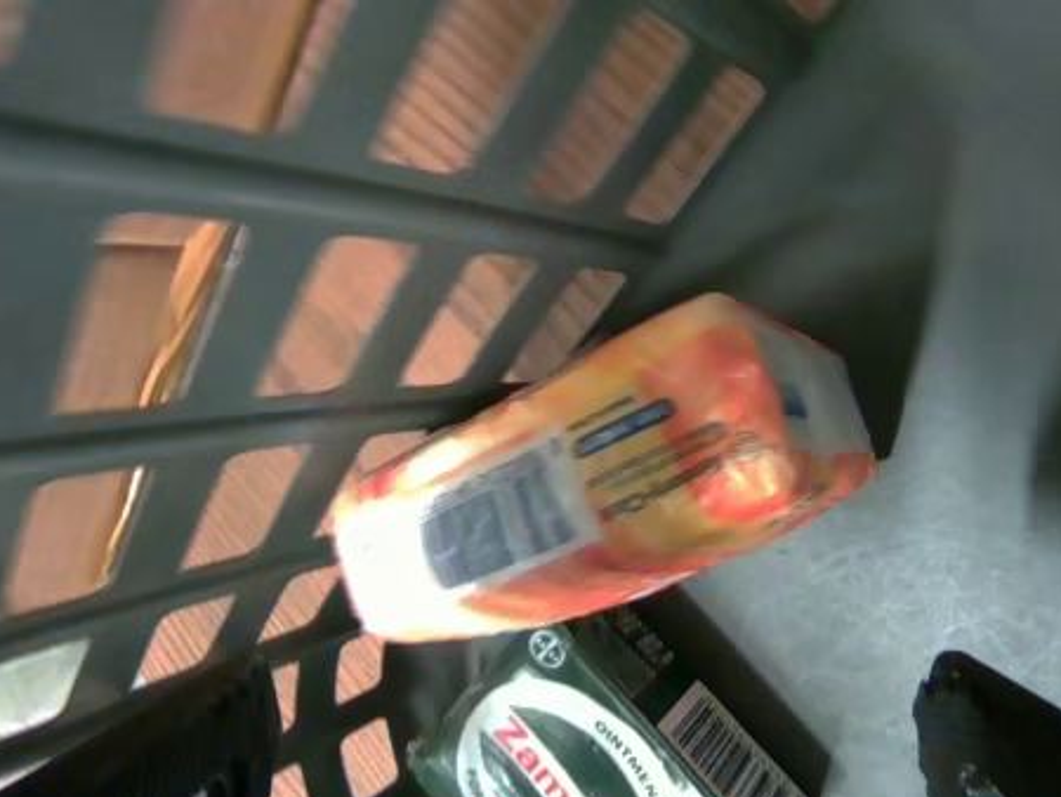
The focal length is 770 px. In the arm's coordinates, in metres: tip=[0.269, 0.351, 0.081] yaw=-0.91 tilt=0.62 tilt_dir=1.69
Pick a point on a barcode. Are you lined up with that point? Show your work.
Barcode: pixel (750, 781)
Where the gripper would land if lowered straight down: (746, 566)
Gap right in the image ≈ 0.006 m
Gap up in the image ≈ -0.036 m
Image right, in the arm's axes = (cos(yaw), sin(yaw)) = (cos(-0.91), sin(-0.91)) = (0.614, -0.790)
Image up, in the arm's axes = (-sin(yaw), cos(yaw)) = (0.790, 0.614)
Move = gap right * image right + gap up * image up = 0.006 * (0.614, -0.790) + (-0.036) * (0.790, 0.614) = (-0.025, -0.027) m
New position = tip + move = (0.269, 0.351) + (-0.025, -0.027) = (0.244, 0.324) m
Length of the move = sqrt((-0.025)^2 + (-0.027)^2) = 0.037 m
Lined up (within 0.02 m)? 0.037 >= 0.02, so no
